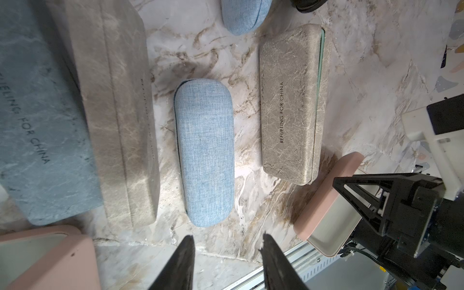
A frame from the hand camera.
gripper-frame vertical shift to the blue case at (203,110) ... up by 5.0 cm
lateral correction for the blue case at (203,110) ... left
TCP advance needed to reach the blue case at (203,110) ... 9.3 cm
